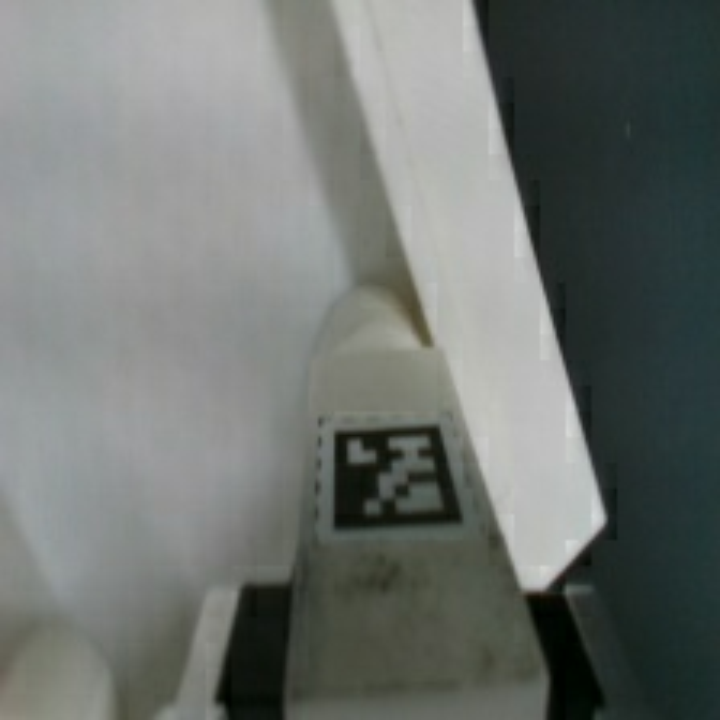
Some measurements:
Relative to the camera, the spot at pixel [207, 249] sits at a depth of 14.2cm.
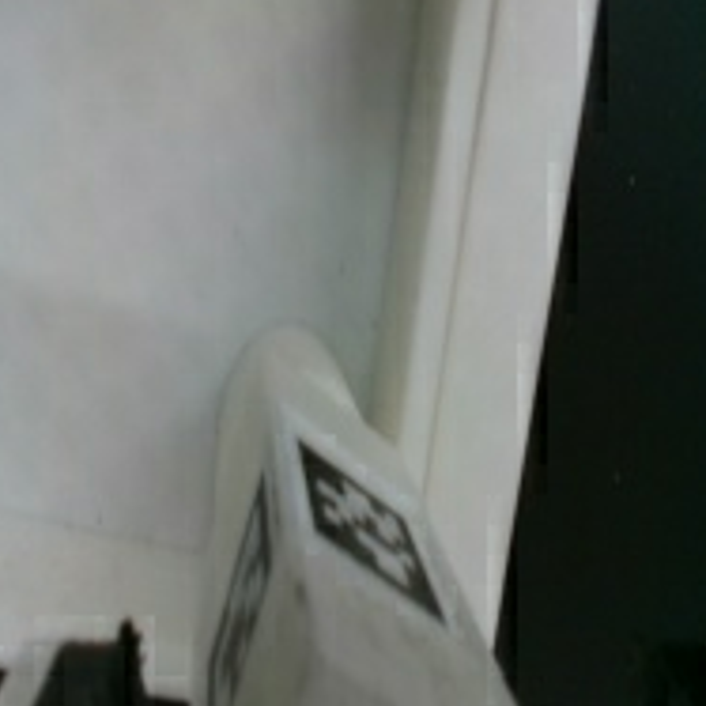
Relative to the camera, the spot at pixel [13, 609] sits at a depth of 11.1cm.
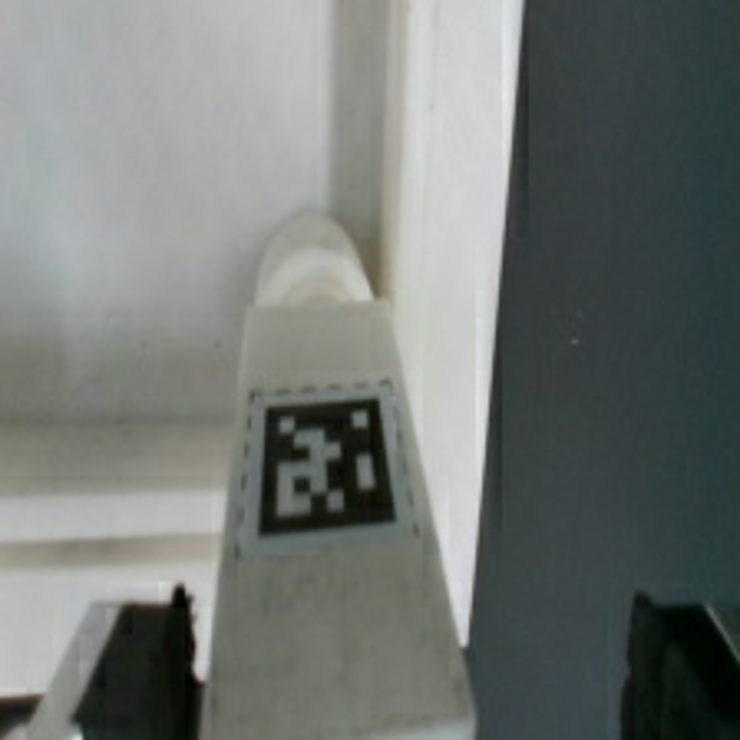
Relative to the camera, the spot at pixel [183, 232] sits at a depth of 14.1cm.
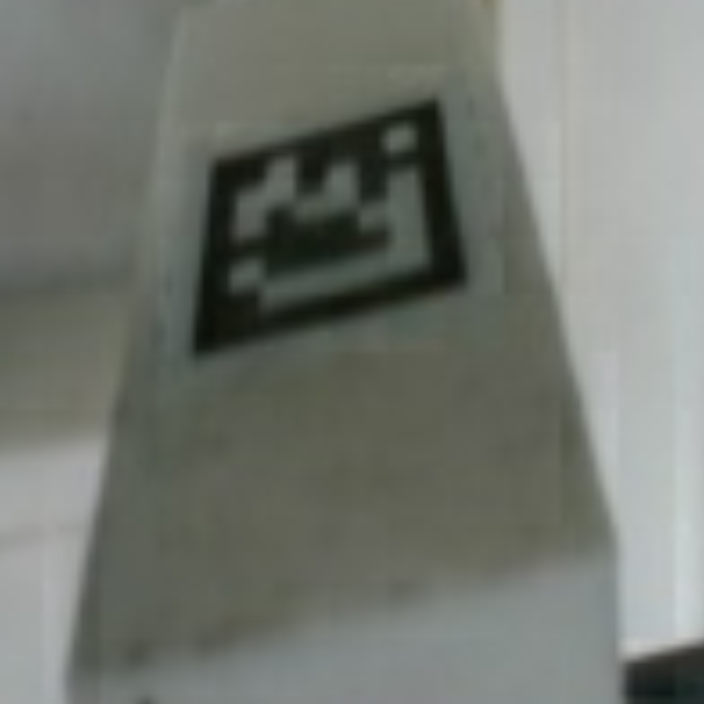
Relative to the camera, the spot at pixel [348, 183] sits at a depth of 9.5cm.
